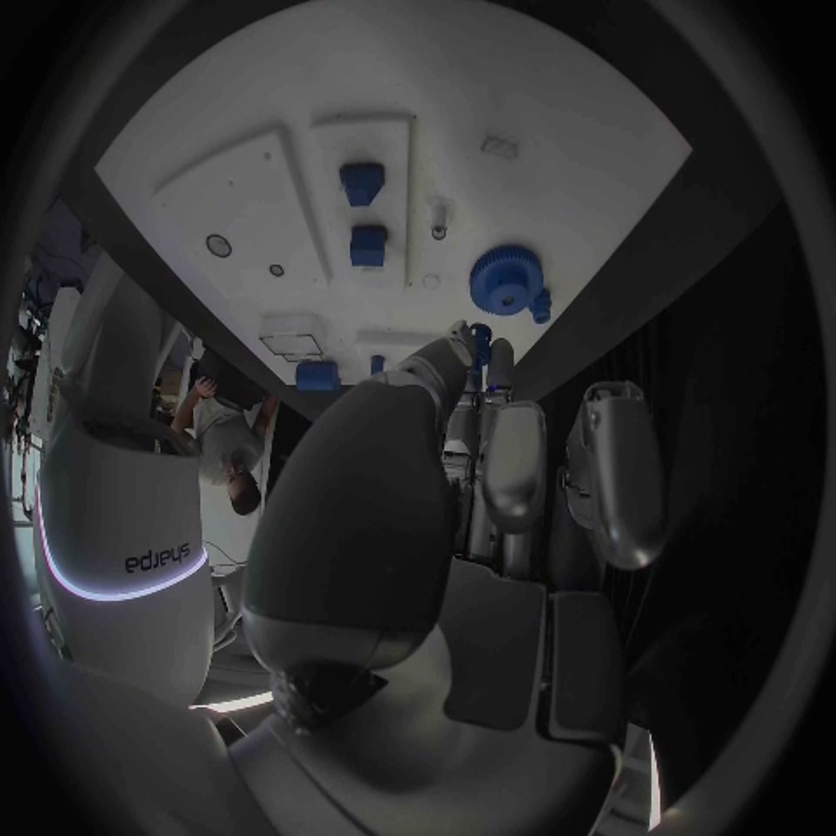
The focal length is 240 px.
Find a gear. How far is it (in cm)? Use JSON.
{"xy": [505, 281], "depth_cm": 15.8}
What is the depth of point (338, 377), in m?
0.363
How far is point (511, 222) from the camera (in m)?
0.132
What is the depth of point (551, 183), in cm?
10.2
